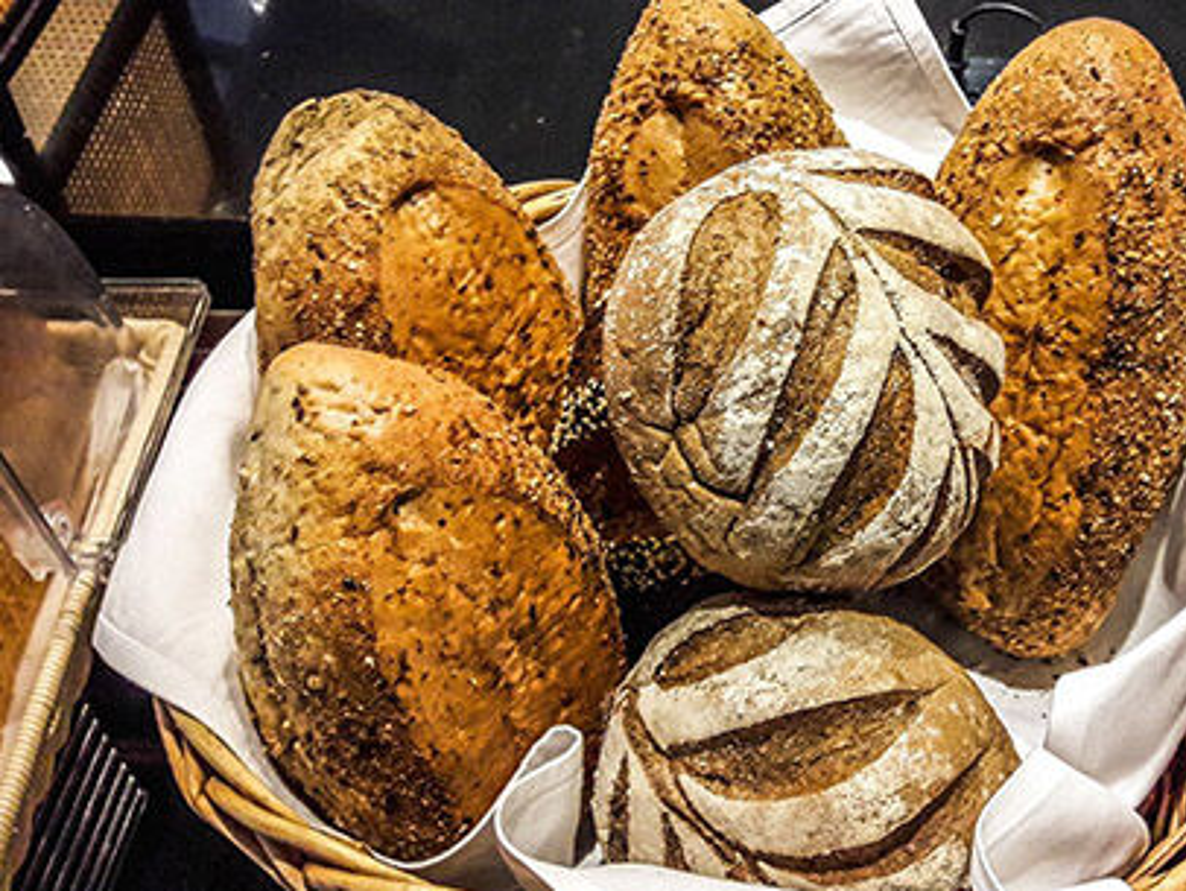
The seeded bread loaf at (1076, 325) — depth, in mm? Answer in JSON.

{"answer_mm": 766}

